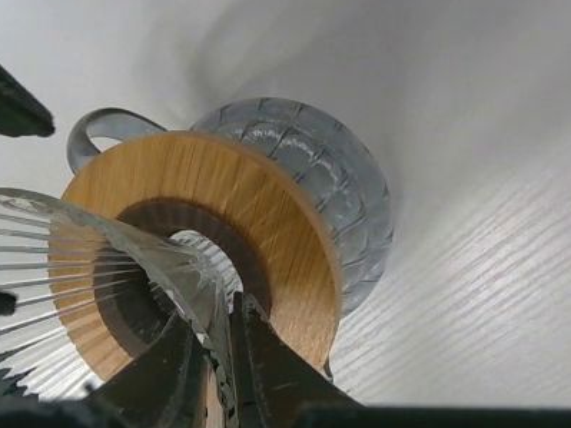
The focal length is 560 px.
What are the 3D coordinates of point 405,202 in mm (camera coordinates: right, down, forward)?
(53, -5, 258)

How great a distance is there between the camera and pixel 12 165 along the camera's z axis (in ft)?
1.018

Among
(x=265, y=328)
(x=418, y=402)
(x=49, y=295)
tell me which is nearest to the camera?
(x=265, y=328)

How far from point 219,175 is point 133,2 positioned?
0.144m

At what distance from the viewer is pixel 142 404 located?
7.3 centimetres

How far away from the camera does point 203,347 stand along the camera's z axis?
0.100 metres

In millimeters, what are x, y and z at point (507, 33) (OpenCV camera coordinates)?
(87, -71, 232)

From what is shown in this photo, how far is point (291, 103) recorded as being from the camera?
259 millimetres

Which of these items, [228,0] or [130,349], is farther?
[228,0]

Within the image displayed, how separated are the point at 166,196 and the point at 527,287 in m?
0.166

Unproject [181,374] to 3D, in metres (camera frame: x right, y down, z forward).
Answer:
(-0.017, 0.025, 0.086)

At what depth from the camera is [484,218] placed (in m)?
0.251

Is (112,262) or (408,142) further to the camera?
(408,142)

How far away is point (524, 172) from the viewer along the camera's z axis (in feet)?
0.796

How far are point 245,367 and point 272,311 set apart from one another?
0.269 feet

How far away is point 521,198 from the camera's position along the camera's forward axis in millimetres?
245

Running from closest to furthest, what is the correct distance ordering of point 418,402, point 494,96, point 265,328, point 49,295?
point 265,328 < point 49,295 < point 494,96 < point 418,402

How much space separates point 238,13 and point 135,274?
0.136 m

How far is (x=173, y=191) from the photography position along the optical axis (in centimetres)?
17.4

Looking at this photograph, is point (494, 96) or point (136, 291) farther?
point (494, 96)

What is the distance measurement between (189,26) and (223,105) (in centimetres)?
4.0

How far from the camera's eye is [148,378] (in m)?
0.084
